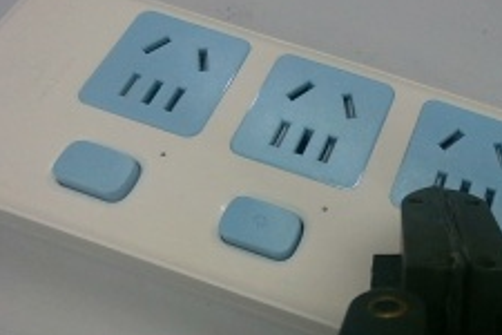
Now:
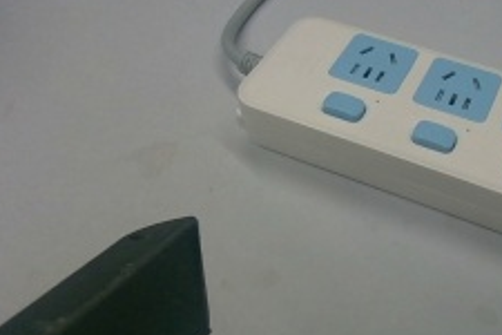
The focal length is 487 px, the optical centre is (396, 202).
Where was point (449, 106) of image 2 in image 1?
[296, 156]
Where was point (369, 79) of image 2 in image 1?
[153, 106]
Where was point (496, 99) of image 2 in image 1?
[381, 136]
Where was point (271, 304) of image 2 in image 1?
out of view
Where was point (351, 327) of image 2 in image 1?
out of view
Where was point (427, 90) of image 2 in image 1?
[258, 124]
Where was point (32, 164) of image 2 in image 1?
out of view
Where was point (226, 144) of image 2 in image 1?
out of view
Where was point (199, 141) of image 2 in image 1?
out of view
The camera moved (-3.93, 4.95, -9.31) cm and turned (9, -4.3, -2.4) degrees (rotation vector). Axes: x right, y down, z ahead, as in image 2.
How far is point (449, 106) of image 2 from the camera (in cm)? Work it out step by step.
Same point in image 1: (296, 156)
Lens distortion: small
Corrected for the turn = (296, 156) rotated by (-9, 4.3, 2.4) degrees = (334, 229)
Shift in y = 229 − 106 = 123 px
Pixels from centre = 229 − 202 = 27 px
Depth = (focal length × move down − pixels from centre × move ahead) ÷ shift = (487 × 4.95 − 27 × (-9.31)) ÷ 123 = (2410.65 − (-251.37)) ÷ 123 = 2662.02 ÷ 123 = 21.6 cm
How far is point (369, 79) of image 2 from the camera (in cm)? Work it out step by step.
Same point in image 1: (153, 106)
Lens distortion: small
Corrected for the turn = (153, 106) rotated by (-9, 4.3, 2.4) degrees = (204, 177)
Shift in x = 204 − 369 = -165 px
Pixels from centre = 204 − 396 = -192 px
Depth = (focal length × move right − pixels from centre × move ahead) ÷ shift = (487 × (-3.93) − (-192) × (-9.31)) ÷ (-165) = (-1913.91 − 1787.52) ÷ (-165) = -3701.43 ÷ (-165) = 22.4 cm
